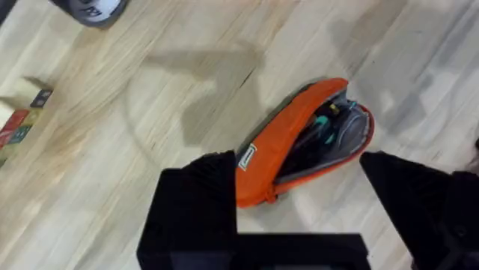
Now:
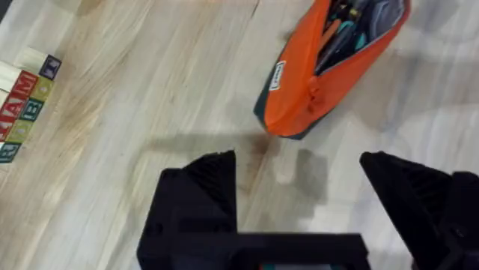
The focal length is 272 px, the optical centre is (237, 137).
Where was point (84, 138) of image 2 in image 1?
[66, 164]
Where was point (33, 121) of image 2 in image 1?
[19, 141]
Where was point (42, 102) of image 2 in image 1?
[29, 126]
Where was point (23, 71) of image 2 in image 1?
[17, 110]
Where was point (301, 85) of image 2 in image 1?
[258, 188]
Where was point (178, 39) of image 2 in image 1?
[168, 92]
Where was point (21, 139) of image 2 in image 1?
[7, 156]
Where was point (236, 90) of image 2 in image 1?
[210, 150]
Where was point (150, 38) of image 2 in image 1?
[142, 85]
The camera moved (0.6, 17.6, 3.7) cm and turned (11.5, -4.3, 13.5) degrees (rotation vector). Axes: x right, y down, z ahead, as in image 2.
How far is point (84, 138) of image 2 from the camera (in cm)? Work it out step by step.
Same point in image 1: (66, 164)
Lens distortion: small
Without the rotation = (66, 164) rotated by (-11.5, 4.3, -13.5) degrees = (102, 256)
Disparity in y = 256 - 138 = 118 px
Pixels from centre = 256 - 137 = 119 px
Depth = (focal length · move down - pixels from centre · move ahead) / disparity = (272 · 17.6 - 119 · 3.7) / 118 = (4787.2 - 440.3) / 118 = 4346.9 / 118 = 36.8 cm
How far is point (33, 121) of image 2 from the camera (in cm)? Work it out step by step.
Same point in image 1: (19, 141)
Lens distortion: small
Without the rotation = (19, 141) rotated by (-11.5, 4.3, -13.5) degrees = (56, 243)
Disparity in y = 243 - 121 = 122 px
Pixels from centre = 243 - 137 = 106 px
Depth = (focal length · move down - pixels from centre · move ahead) / disparity = (272 · 17.6 - 106 · 3.7) / 122 = (4787.2 - 392.2) / 122 = 4395 / 122 = 36.0 cm
